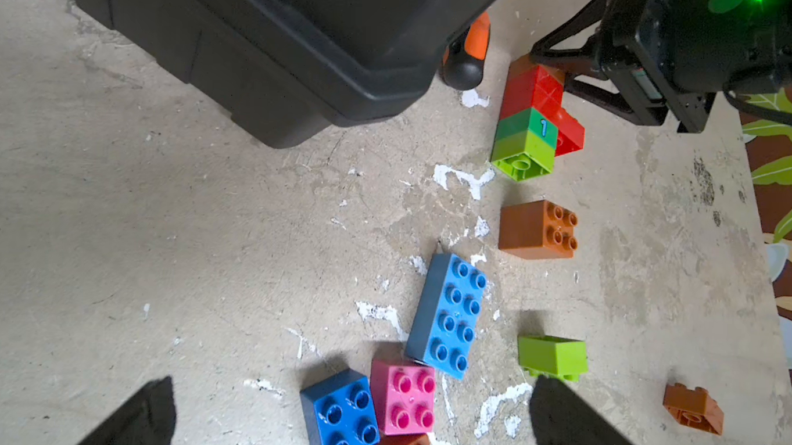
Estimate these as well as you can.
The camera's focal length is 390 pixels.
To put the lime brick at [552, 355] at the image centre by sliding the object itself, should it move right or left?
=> left
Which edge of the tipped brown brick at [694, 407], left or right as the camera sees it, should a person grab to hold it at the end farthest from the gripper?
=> right
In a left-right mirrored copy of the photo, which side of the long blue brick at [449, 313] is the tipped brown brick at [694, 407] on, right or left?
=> left
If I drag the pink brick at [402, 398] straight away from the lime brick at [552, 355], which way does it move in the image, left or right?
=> left
